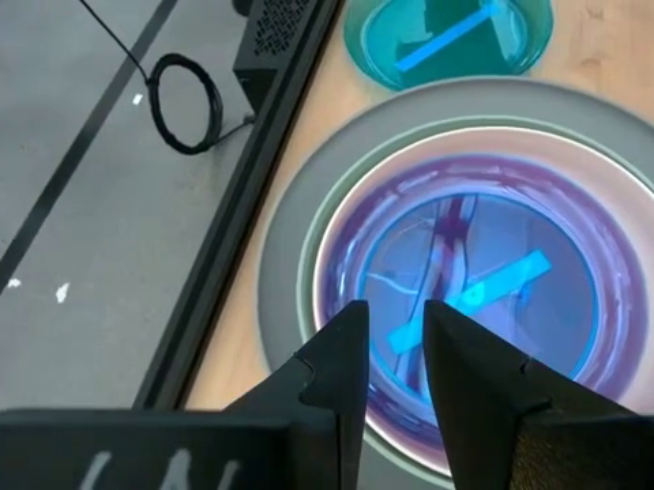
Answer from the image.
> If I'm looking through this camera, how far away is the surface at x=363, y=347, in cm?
approximately 7.9 centimeters
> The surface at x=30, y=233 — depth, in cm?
approximately 147.2 centimeters
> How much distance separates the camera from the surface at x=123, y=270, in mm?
approximately 1350 millimeters
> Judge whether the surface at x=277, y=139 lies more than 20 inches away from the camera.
nope
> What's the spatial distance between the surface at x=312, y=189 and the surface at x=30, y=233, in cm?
approximately 151.9 centimeters
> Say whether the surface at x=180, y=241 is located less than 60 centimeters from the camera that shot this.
nope
